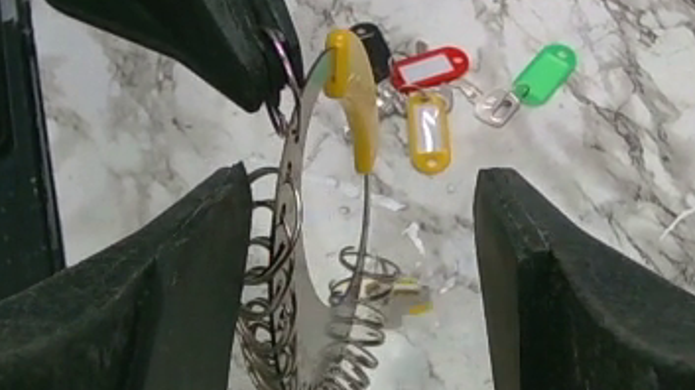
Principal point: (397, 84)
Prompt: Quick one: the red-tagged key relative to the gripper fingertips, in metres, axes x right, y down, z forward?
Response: (0.026, -0.027, 0.306)

